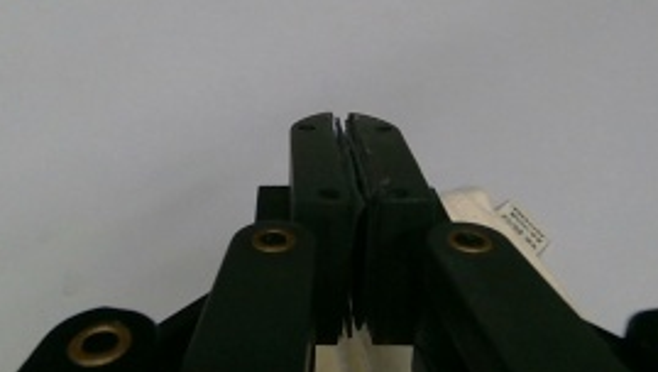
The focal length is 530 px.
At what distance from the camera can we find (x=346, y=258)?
0.087 metres

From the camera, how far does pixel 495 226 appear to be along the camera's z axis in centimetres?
18.8

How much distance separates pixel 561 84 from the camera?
220 mm

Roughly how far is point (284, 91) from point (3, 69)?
0.373ft

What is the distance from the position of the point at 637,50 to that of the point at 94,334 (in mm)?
245

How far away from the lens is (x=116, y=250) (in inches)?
7.01

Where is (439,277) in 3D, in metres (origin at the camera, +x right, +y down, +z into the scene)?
(0.015, 0.012, 0.074)

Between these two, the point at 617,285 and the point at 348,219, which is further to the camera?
the point at 617,285

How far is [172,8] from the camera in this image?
22.2cm

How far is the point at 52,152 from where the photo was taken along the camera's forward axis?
19.1cm

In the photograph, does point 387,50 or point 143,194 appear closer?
point 143,194

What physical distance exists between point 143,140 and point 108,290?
5.6cm

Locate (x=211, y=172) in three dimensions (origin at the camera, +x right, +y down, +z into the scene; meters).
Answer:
(-0.043, -0.005, 0.193)

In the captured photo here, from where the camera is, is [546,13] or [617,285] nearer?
[617,285]

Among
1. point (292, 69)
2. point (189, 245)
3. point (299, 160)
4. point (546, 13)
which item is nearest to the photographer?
point (299, 160)

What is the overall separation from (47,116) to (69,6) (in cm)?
5.5

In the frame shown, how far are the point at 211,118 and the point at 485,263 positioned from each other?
14.8cm

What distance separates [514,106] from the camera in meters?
0.214

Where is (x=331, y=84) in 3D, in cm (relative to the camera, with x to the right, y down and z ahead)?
(0.1, -4.1, 21.2)

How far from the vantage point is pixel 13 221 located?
0.588 ft

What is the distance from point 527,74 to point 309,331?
0.624ft

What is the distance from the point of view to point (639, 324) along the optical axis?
0.218 ft

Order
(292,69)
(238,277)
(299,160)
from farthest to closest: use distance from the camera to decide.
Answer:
1. (292,69)
2. (299,160)
3. (238,277)
